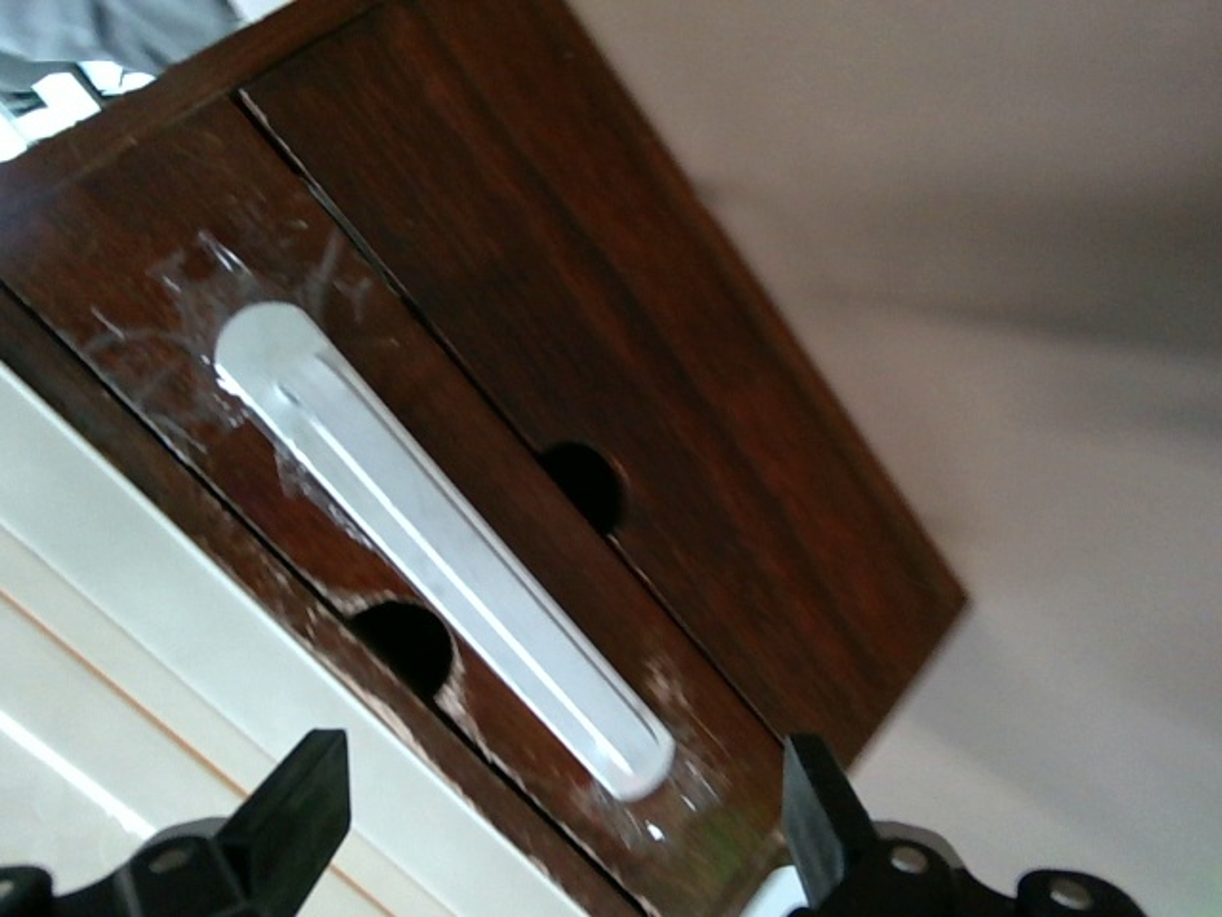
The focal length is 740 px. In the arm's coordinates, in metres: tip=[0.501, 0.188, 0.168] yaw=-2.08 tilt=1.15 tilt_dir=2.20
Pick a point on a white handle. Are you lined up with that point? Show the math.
White handle: pixel (277, 362)
Spot straight below the gripper: (983, 240)
Offset right in the picture ~ -0.133 m
Offset up in the picture ~ -0.016 m
Picture right, in the arm's axes = (cos(yaw), sin(yaw)) = (cos(-2.08), sin(-2.08)) = (-0.487, -0.873)
Picture up, in the arm's axes = (-sin(yaw), cos(yaw)) = (0.873, -0.487)
Move = offset right * picture right + offset up * picture up = -0.133 * (-0.487, -0.873) + (-0.016) * (0.873, -0.487) = (0.051, 0.124) m
Target = tip + move = (0.501, 0.188) + (0.051, 0.124) = (0.552, 0.312) m
Length of the move = sqrt(0.051**2 + 0.124**2) = 0.134 m
Lined up (within 0.02 m)? 0.134 >= 0.02, so no
